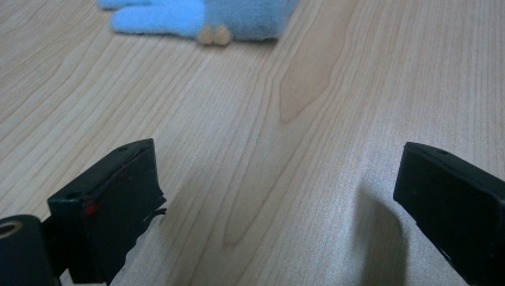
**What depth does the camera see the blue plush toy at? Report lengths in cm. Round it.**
14

